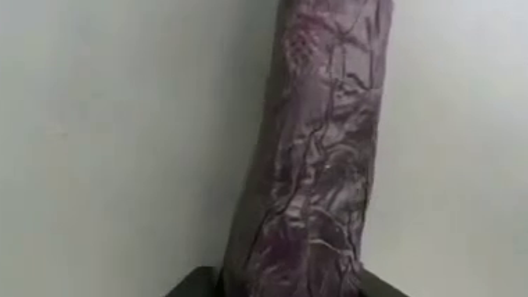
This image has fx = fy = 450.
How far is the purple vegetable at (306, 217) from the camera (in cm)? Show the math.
True size ≈ 2.4 cm
Opposite edges: (238, 210), (363, 223)
Size in pixels = √((363 − 238)² + (223 − 210)²) = 126 px
Depth = focal length × true size ÷ size in pixels = 450 × 2.4 ÷ 126 = 8.6 cm
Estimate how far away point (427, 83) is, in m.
0.100
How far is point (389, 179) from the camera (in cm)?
10.6
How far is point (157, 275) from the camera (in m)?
0.110
